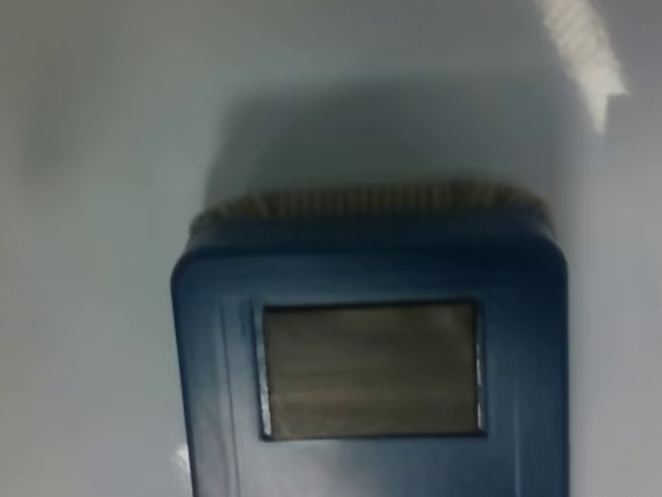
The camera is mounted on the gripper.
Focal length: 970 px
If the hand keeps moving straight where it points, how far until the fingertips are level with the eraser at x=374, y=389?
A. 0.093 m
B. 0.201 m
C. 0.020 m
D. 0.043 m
C. 0.020 m
